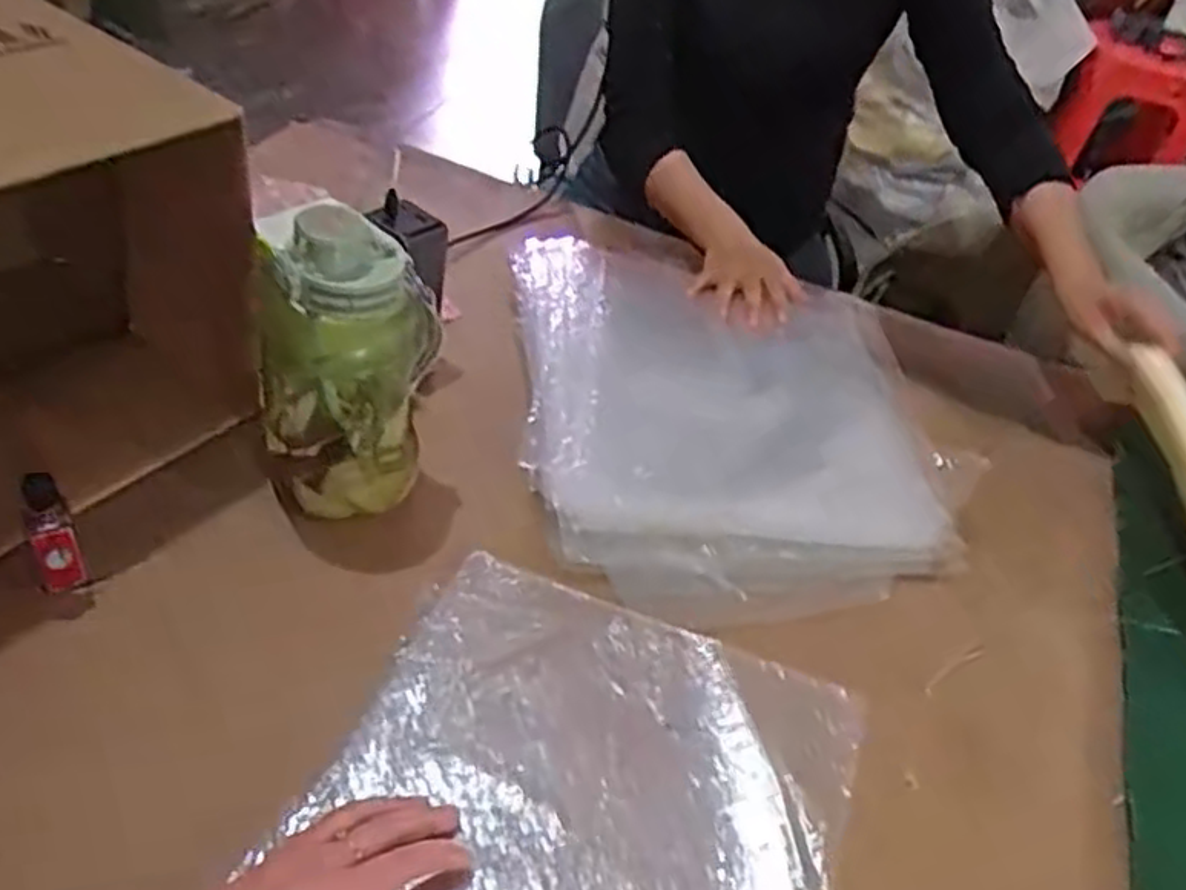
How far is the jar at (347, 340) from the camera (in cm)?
67.9
